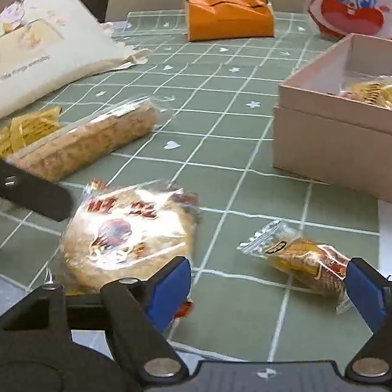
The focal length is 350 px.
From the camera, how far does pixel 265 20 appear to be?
55.7 cm

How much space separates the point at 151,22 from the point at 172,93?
444 millimetres

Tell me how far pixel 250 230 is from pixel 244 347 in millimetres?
79

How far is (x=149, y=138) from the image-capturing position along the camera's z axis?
1.059 feet

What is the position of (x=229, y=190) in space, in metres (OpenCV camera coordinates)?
(0.023, -0.004, 0.248)

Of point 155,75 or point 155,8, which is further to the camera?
point 155,8

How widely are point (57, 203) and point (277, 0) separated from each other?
1.11 m

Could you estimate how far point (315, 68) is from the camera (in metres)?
0.27

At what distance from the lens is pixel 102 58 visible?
1.615 feet

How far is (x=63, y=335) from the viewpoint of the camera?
0.227 feet

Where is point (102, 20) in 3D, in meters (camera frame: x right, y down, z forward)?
(-0.540, -0.915, 1.686)

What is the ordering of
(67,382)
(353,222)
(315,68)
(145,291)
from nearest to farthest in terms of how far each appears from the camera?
(67,382)
(145,291)
(353,222)
(315,68)

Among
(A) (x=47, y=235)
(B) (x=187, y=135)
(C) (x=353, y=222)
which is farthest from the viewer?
(B) (x=187, y=135)

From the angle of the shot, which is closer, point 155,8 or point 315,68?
point 315,68

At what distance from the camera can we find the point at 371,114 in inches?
7.65

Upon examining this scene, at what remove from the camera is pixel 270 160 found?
27.1cm

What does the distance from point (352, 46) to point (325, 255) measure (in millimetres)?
271

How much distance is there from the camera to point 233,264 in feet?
0.65

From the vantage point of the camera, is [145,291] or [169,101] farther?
[169,101]

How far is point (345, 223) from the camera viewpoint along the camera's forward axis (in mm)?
207

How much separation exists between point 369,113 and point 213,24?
442 mm

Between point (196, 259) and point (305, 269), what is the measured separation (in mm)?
65

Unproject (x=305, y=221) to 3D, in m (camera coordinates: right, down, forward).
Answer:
(0.068, 0.016, 0.214)
